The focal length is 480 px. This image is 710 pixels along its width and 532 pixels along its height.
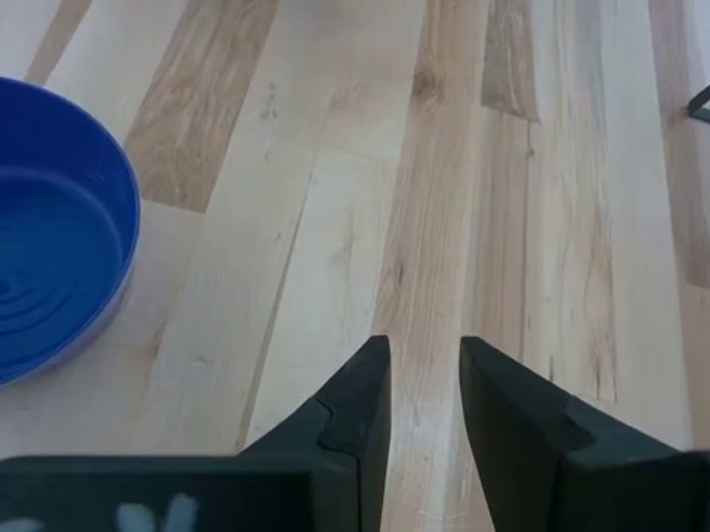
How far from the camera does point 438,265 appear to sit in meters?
0.24

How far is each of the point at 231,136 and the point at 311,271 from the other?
8.1 cm

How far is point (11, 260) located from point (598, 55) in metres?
0.36

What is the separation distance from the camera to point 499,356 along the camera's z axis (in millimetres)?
92

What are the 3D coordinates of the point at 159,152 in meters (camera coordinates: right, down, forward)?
(-0.092, -0.054, 0.231)

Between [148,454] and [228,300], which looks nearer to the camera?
[148,454]

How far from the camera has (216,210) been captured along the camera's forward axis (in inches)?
8.91

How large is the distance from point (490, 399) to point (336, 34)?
0.843 feet

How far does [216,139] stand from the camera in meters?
0.24

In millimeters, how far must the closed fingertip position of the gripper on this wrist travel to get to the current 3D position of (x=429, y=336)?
118

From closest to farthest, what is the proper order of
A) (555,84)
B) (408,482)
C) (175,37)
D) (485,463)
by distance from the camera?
(485,463) → (408,482) → (175,37) → (555,84)

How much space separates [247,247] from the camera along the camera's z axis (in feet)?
0.73

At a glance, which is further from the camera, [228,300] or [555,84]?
[555,84]

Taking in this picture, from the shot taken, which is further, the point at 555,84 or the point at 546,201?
the point at 555,84

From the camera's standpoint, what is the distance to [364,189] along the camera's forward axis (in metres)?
0.25

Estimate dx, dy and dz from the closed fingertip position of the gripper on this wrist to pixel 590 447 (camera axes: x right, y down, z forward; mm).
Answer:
(13, 3, -51)

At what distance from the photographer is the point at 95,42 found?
24.7cm

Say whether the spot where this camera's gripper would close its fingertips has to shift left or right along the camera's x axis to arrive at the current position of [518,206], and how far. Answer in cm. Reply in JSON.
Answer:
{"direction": "right", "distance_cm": 7.5}

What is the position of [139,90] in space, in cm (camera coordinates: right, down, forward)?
(-10.6, -8.7, 24.1)

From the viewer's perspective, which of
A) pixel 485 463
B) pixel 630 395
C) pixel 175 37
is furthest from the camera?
pixel 175 37

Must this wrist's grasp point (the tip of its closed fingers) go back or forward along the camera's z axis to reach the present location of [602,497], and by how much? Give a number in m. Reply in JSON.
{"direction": "back", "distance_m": 0.060}

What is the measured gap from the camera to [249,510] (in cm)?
3.7

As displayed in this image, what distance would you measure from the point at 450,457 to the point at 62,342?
0.523 feet

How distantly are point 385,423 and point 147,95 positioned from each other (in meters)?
0.22

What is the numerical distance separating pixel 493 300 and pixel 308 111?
138 mm

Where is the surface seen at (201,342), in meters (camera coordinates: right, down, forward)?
(-0.064, 0.032, 0.203)

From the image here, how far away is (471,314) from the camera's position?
9.14 inches
